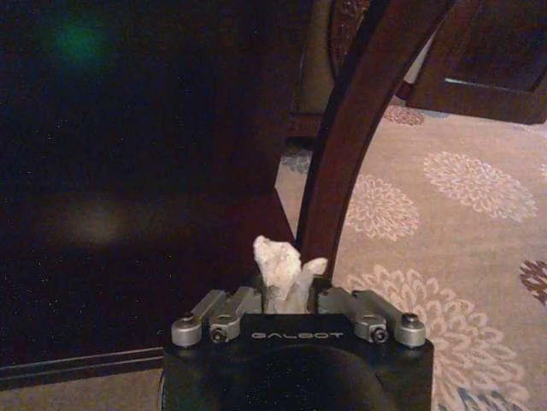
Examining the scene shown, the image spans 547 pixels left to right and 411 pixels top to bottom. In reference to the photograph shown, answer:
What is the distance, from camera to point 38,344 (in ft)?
1.80

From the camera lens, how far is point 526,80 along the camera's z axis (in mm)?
1755

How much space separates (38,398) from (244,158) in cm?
60.6

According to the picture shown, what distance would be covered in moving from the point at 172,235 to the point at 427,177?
39.58 inches

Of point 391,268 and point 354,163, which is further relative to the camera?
point 391,268

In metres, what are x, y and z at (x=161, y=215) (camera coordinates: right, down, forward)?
(-0.255, 0.017, 0.791)

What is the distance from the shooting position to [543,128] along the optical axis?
1.91 m

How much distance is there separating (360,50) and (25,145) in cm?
69.1

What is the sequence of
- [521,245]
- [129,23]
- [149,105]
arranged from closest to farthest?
1. [129,23]
2. [149,105]
3. [521,245]

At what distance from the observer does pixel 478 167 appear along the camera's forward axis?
1.43m

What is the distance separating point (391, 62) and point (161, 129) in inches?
19.99

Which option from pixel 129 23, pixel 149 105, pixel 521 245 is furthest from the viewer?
pixel 521 245

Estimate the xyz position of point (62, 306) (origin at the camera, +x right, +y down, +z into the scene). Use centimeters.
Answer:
(-37.6, 17.8, 60.2)

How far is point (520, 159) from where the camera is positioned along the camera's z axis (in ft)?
5.06

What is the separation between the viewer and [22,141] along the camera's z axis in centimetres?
68.3

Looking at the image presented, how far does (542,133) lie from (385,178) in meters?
1.29

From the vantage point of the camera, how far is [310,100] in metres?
1.14

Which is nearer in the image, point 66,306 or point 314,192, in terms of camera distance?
point 314,192

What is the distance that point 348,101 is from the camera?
0.41 meters

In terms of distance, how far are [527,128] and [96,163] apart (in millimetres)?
2212

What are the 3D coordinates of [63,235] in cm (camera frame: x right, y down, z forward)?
(-43.9, 5.7, 70.7)

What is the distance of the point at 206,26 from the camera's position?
611mm

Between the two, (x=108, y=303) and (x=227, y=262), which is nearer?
(x=108, y=303)
